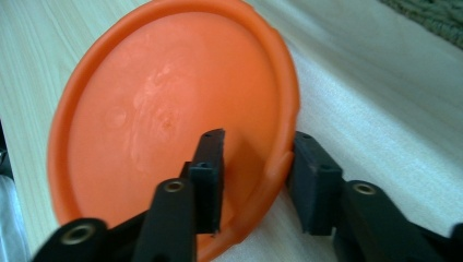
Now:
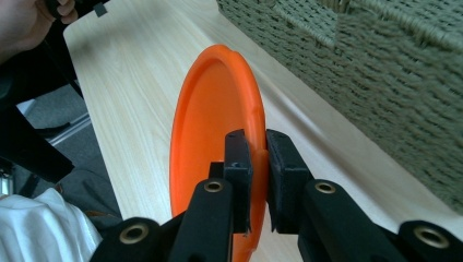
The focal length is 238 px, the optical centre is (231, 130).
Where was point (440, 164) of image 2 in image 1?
out of view
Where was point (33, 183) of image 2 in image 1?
hidden
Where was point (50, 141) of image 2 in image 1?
hidden
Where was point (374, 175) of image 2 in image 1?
[414, 85]
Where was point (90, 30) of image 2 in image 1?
out of view
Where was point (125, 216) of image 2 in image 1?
[20, 191]
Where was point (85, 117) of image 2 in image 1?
hidden
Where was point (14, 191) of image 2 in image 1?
hidden
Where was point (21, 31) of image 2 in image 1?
out of view
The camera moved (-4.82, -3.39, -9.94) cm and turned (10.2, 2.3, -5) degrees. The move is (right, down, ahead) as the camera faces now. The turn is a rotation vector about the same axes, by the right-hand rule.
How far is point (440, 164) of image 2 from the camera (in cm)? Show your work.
Same point in image 1: out of view, so can't triangulate
Estimated depth ≈ 16.9 cm
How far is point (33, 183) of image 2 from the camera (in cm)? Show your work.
Same point in image 1: hidden, so can't triangulate
Estimated depth ≈ 126.5 cm
